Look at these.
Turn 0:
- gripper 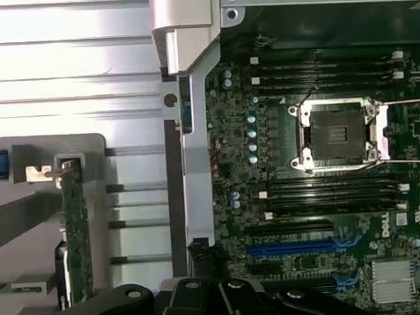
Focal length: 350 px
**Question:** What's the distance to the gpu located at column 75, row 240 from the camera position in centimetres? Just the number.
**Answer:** 30.6

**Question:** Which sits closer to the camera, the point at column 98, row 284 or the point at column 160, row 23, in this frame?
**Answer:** point at column 160, row 23

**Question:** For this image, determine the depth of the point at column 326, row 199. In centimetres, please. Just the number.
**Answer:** 37.1

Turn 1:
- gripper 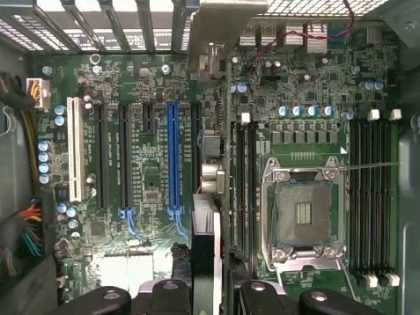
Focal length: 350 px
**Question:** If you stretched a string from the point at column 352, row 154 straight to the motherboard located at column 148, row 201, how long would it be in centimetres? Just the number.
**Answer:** 18.7

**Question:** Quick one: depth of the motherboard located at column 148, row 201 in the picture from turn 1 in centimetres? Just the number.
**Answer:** 29.9

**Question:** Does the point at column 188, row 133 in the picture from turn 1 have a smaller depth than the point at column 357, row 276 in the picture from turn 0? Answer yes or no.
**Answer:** yes

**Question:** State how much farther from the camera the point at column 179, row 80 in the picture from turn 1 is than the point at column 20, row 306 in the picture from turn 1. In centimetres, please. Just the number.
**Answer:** 8.7

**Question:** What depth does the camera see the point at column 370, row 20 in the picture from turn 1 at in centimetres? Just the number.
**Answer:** 28.3

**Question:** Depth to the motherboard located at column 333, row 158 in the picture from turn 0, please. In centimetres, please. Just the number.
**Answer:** 36.9

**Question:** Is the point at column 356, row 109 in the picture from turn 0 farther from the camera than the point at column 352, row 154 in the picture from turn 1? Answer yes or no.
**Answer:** yes

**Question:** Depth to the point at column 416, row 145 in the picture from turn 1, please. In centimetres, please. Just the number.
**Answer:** 30.9

